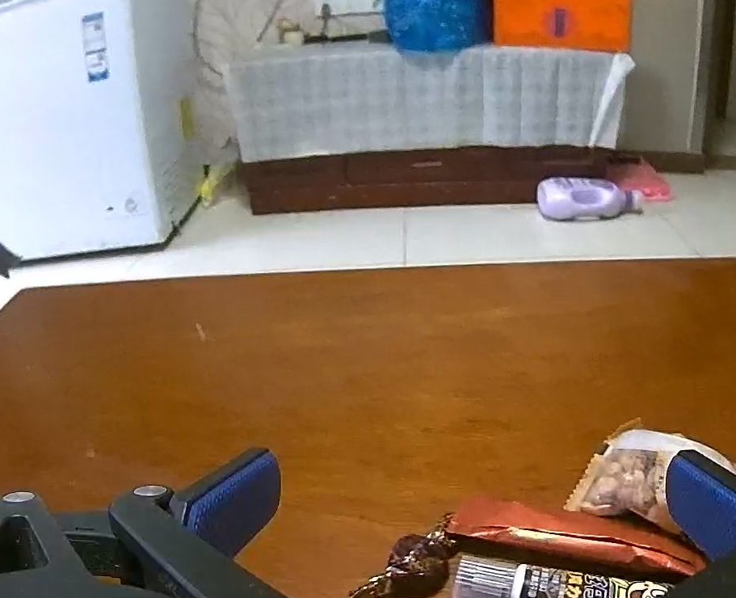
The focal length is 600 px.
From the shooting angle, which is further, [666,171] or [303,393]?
[666,171]

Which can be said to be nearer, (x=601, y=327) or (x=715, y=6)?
(x=601, y=327)

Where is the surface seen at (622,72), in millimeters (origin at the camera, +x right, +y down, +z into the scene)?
(737, -688, 1604)

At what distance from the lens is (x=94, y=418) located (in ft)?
1.243

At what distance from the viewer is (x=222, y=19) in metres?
2.067

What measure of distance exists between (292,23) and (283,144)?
562mm

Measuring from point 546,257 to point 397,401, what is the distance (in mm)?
1268

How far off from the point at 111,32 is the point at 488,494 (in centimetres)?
167.5

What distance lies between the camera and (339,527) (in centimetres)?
28.6

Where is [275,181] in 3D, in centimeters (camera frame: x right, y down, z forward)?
(-30.9, -37.8, 193.4)

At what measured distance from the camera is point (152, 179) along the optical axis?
173.2 cm

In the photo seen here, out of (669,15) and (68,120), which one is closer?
(68,120)

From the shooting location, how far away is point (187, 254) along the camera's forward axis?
5.814 ft

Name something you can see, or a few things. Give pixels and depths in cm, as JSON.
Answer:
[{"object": "nut packet", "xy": [632, 471], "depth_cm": 25.2}, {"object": "red bar", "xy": [568, 538], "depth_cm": 24.1}, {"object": "purple bottle", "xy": [582, 200], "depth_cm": 170.9}, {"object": "white freezer", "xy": [58, 112], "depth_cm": 160.3}, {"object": "covered TV bench", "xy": [431, 104], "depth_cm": 175.6}, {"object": "brown table", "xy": [462, 353], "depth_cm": 40.8}]

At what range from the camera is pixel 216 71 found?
216.2cm

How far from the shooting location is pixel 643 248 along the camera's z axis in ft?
5.099

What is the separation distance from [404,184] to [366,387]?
1.575 meters

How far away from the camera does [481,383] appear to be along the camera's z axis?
376 millimetres
